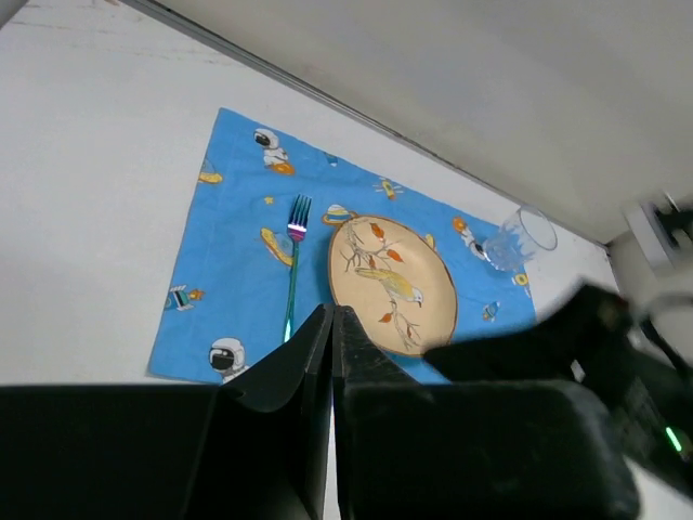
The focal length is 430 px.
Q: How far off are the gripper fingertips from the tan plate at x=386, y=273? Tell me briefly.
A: Around 40.8 centimetres to the tan plate at x=386, y=273.
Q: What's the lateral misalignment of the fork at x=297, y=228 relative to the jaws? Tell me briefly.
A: For the fork at x=297, y=228: 5.7 centimetres to the left.
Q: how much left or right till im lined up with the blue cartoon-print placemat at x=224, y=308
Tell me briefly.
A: It comes to 11.9 centimetres to the left.
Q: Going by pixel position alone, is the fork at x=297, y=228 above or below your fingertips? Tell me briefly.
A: The fork at x=297, y=228 appears above the fingertips in the 2D image.
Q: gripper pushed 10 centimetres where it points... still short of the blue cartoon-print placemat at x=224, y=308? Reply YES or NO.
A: YES
